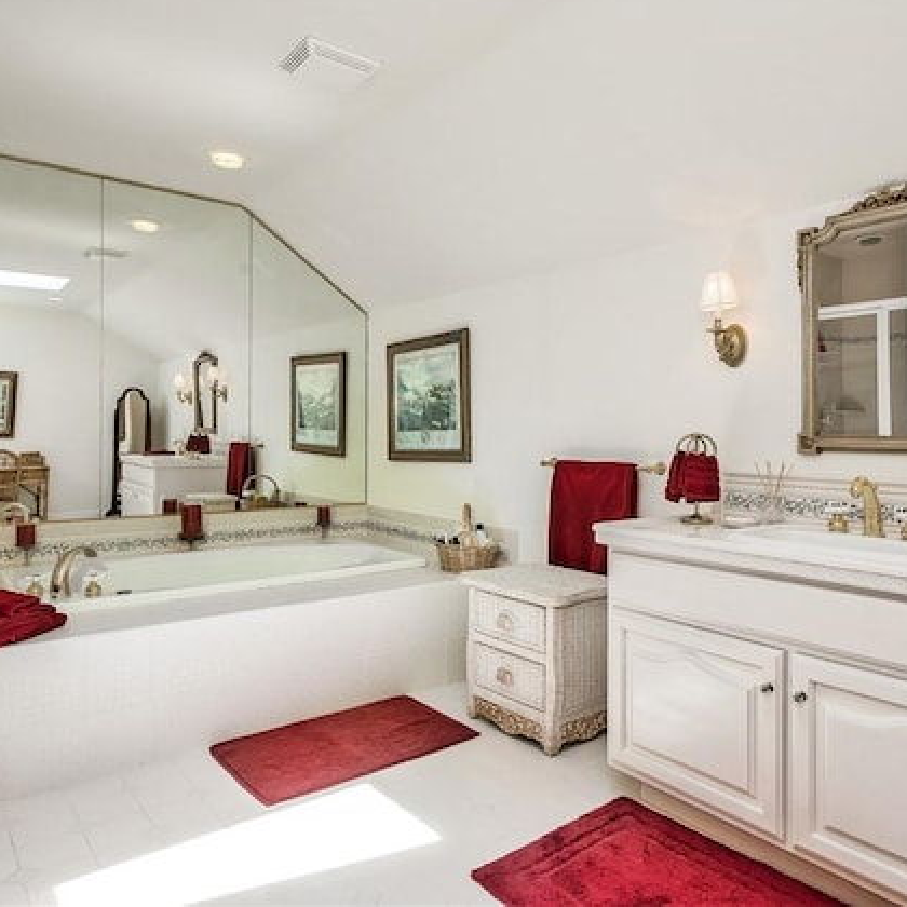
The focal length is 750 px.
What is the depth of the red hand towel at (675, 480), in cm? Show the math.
Endpoints: (677, 450), (673, 503)
True size ≈ 17.7 cm
Size in pixels = √((677 - 673)² + (503 - 450)²) = 53 px
Distance = focal length · true size / size in pixels = 750 · 17.7 / 53 = 250.5 cm
